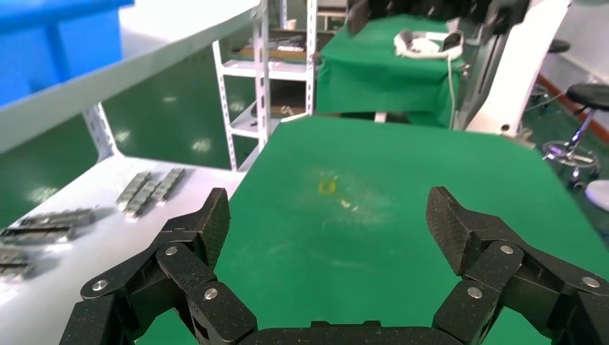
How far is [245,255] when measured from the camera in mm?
439

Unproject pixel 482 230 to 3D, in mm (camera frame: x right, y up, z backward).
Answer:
(67, -20, -117)

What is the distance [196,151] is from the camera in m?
2.221

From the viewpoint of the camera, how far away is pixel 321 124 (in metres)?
0.771

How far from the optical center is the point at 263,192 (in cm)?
55.2

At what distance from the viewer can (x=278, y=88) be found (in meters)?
1.920

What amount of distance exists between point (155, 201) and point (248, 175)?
261 millimetres

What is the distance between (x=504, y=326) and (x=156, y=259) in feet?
1.350

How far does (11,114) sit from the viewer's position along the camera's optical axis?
0.210 m

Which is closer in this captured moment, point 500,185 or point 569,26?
point 500,185

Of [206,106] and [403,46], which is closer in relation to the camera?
[403,46]

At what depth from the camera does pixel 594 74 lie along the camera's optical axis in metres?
2.653

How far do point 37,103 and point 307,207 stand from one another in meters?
0.376

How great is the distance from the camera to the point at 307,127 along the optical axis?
754 mm

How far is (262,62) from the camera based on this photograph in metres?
0.619

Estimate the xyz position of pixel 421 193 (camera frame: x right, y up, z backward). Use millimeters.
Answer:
(209, -31, -564)

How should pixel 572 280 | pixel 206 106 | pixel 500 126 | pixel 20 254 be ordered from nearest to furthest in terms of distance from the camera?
pixel 572 280 < pixel 20 254 < pixel 500 126 < pixel 206 106

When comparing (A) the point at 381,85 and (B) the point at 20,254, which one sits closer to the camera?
(B) the point at 20,254

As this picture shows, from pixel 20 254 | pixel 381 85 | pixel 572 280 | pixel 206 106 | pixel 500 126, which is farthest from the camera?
pixel 206 106

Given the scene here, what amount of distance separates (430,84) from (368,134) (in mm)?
740

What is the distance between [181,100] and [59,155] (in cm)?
107.7

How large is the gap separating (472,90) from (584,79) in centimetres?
176.3

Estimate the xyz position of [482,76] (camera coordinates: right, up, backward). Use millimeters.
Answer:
(1007, 569, -1767)
